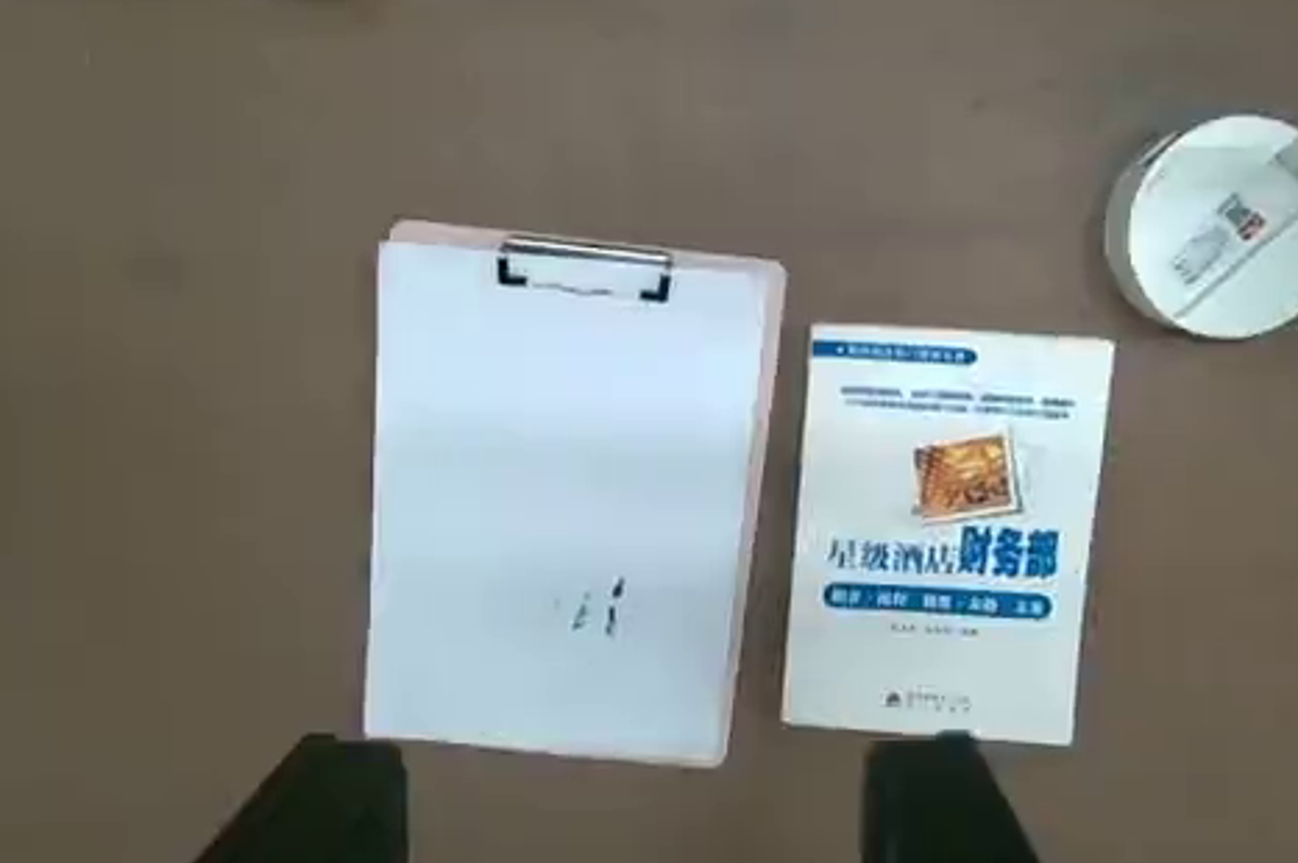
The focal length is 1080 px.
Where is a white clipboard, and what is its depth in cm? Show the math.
Pixel: (569, 385)
Endpoints: (531, 749), (585, 242)
Span in pixels = √((585 - 531)² + (749 - 242)²) = 510 px
True span ≈ 30.9 cm
Distance = focal length × true span / span in pixels = 1080 × 30.9 / 510 = 65.4 cm
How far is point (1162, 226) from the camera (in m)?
0.570
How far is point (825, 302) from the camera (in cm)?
61.1
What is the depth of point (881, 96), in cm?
59.0
